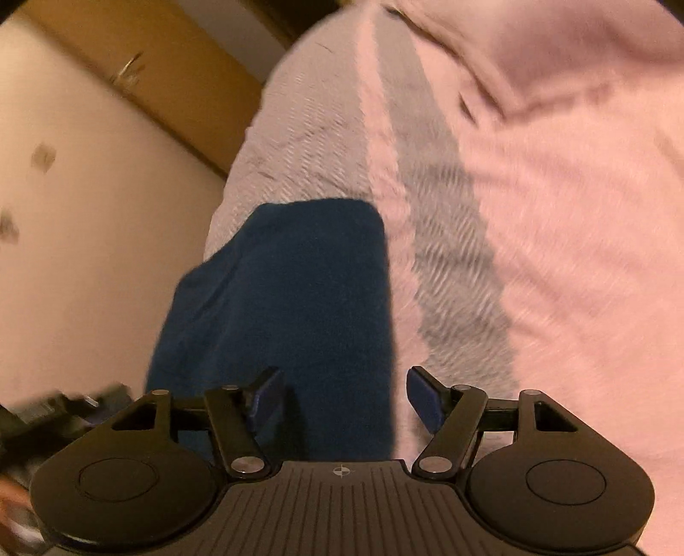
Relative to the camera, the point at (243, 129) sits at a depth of 1595 mm.
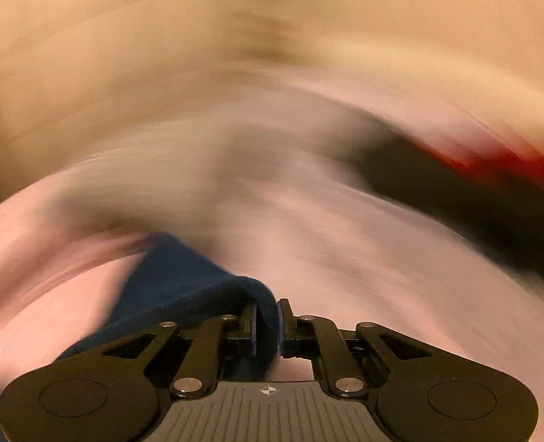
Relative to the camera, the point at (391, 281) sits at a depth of 310 mm.
